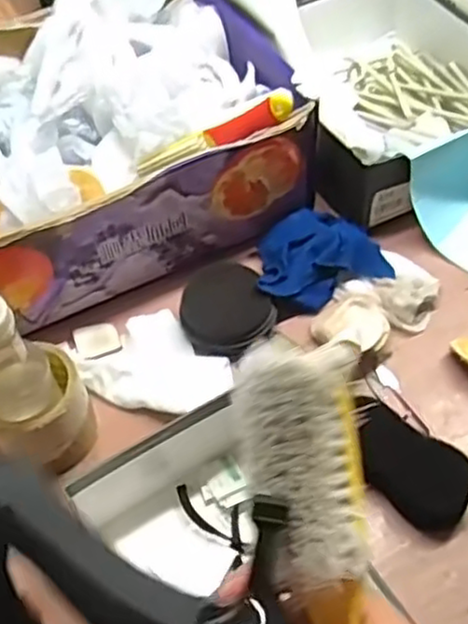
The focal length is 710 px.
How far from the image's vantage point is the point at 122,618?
254 millimetres

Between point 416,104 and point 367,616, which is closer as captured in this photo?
point 367,616

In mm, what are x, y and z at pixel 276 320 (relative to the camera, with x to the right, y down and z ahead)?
(42, 9, 701)

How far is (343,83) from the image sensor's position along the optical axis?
869 millimetres

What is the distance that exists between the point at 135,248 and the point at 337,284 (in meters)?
0.20

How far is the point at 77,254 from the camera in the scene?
0.66 m

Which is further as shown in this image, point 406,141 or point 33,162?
point 406,141

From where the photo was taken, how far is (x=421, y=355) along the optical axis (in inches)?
26.16

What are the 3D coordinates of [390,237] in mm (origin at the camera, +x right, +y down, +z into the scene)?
(164, -78, 746)

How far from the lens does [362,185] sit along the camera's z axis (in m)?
0.72

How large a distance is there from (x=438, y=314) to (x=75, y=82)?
41.2 cm

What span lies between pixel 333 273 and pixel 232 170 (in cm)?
13.9

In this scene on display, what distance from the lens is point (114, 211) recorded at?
638 mm

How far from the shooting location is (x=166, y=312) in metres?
0.71

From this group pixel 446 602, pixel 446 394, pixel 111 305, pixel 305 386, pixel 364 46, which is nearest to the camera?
pixel 305 386

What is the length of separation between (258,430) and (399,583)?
0.31 meters

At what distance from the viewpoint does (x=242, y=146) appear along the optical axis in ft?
2.18

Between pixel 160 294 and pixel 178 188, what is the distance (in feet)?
0.41

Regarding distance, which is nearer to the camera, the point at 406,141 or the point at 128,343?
the point at 128,343

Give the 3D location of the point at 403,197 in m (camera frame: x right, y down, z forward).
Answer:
(0.172, -0.116, 0.728)

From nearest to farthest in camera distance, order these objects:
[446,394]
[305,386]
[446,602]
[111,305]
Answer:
[305,386]
[446,602]
[446,394]
[111,305]

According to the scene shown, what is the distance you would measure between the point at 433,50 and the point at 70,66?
0.46m

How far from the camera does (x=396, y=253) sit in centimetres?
74.1
